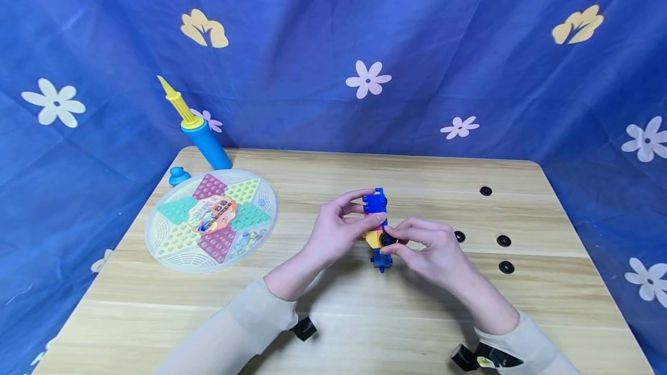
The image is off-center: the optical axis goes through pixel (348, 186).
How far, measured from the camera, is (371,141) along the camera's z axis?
65.4 centimetres

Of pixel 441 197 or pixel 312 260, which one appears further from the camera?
pixel 441 197

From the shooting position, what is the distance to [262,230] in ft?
1.748

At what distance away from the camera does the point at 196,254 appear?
498 millimetres

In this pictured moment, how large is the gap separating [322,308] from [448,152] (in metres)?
0.539

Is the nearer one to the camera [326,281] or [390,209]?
[326,281]

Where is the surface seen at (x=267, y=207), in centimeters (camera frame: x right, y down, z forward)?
(-18.9, 5.4, 57.0)

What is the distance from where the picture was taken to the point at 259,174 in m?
0.633

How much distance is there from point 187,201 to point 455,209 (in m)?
0.630

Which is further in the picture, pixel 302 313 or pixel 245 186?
pixel 245 186

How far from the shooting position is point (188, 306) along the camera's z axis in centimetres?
45.2

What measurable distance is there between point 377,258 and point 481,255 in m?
0.231

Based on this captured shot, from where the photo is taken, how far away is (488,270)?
0.508 metres

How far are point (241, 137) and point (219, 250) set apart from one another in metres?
0.309

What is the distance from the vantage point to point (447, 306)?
0.465m

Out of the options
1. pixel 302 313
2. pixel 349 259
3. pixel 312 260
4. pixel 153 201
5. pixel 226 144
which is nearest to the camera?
pixel 312 260

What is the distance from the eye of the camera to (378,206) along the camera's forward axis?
392 mm

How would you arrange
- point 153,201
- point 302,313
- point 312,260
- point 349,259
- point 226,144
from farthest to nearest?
point 226,144
point 153,201
point 349,259
point 302,313
point 312,260

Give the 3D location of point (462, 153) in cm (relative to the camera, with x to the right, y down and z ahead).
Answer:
(32.0, -10.3, 69.3)

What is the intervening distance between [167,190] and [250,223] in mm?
239

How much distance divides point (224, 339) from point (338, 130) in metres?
0.488

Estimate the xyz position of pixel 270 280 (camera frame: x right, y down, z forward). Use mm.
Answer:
(-108, 144, 340)

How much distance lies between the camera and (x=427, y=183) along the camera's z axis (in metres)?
0.638
